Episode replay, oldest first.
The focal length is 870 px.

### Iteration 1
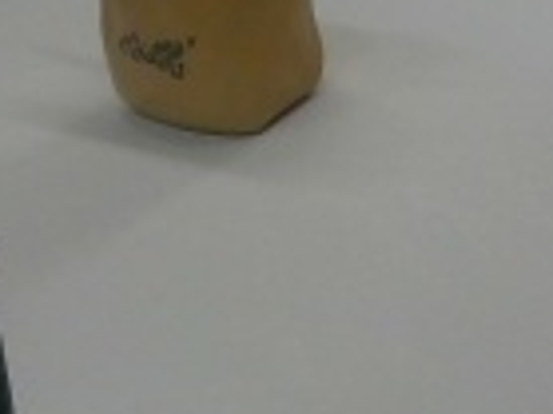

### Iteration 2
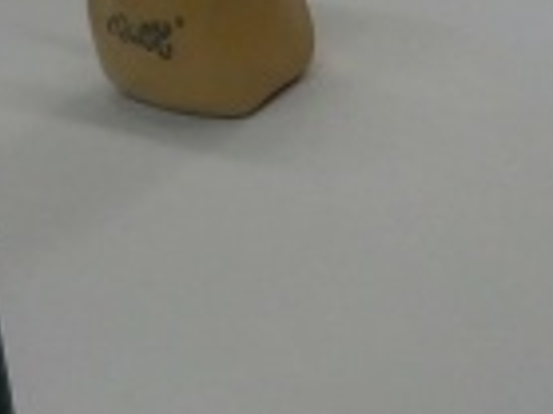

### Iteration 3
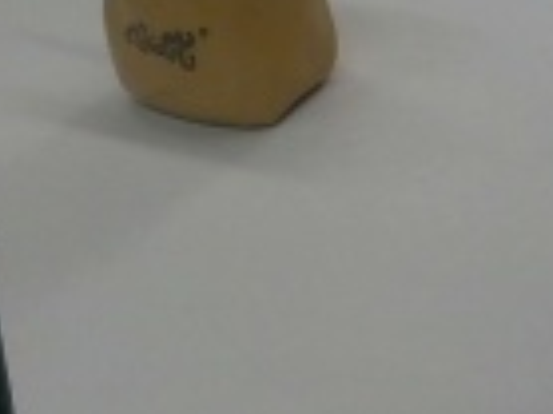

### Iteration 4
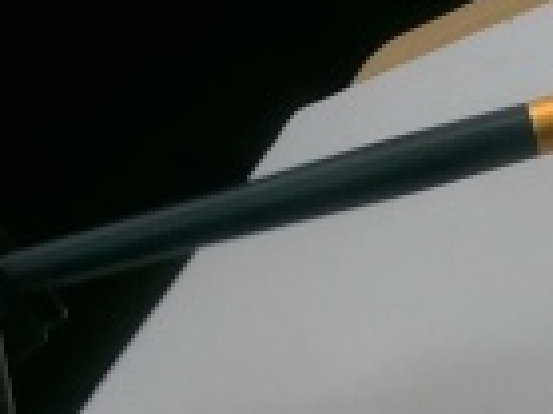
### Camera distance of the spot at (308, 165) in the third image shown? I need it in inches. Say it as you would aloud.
Twelve inches.

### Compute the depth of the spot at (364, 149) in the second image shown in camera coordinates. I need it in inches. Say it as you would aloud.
Twelve inches.

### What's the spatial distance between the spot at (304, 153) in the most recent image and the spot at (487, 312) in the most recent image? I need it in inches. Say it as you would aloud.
Eleven inches.

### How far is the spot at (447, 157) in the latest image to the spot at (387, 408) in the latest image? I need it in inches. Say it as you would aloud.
Eight inches.

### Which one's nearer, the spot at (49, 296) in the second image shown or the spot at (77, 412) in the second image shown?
The spot at (77, 412) in the second image shown.

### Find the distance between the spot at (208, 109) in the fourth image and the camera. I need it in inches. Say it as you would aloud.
Fifty-six inches.

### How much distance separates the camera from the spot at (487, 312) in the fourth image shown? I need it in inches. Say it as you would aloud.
Twelve inches.

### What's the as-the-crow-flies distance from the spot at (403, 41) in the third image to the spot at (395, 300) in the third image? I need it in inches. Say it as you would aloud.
Seven inches.

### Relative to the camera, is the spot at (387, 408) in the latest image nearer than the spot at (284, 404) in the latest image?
Yes.

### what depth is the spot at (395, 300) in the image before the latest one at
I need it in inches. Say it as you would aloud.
Nine inches.

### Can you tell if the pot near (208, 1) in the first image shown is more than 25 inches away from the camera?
No.

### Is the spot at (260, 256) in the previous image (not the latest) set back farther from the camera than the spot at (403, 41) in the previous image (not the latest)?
No.

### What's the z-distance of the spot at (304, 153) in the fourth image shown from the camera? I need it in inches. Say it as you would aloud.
Twenty-three inches.

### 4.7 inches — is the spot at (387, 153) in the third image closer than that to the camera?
No.

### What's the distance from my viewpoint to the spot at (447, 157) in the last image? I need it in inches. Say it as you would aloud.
Four inches.

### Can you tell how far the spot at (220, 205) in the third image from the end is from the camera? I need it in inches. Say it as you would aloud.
Eleven inches.

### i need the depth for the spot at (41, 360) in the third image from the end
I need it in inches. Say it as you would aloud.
Nine inches.

